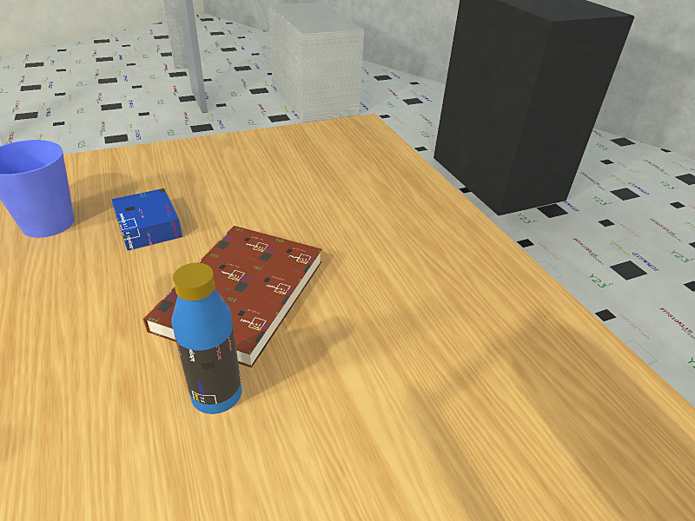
If I'm looking through this camera, how far away is the box located at (x=147, y=219) in centimetres? Return JSON. -> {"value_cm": 65}
If I'm looking through this camera, how far away is the book located at (x=249, y=286) in centimetres? Return JSON. -> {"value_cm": 57}
If I'm looking through this camera, how far away is the cup located at (x=36, y=188) in centimetres? Return JSON. -> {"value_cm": 61}
If I'm looking through this camera, how far away is the point at (x=76, y=178) in centimetres? Return JSON. -> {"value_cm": 77}
If I'm looking through this camera, how far away is the point at (x=134, y=110) in centimetres? Return JSON. -> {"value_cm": 262}
If I'm looking through this camera, how far away is the bottle located at (x=205, y=340) in centimetres? Return JSON. -> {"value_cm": 40}
How much distance separates the camera from the point at (x=307, y=64) in centimetres? Return JSON. -> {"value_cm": 241}
What distance is there between the box located at (x=147, y=219) and the point at (x=651, y=269) in centimetres? Return JSON. -> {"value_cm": 174}
